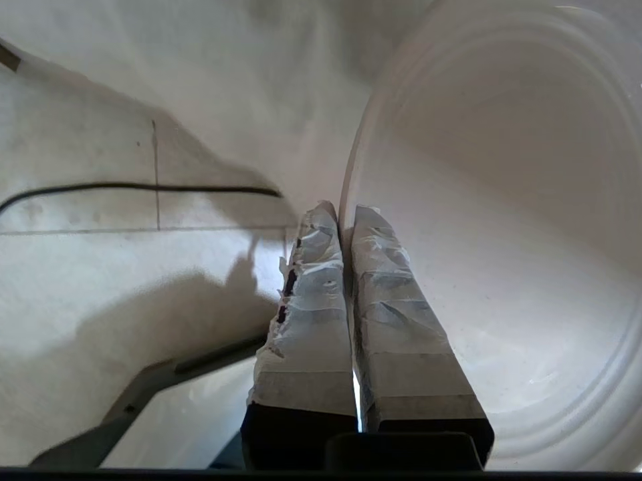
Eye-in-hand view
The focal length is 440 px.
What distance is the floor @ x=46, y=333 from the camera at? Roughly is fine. ~23in
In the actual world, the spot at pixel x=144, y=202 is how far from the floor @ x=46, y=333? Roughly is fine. ~9in
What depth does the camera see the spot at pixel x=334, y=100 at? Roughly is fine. ~8in
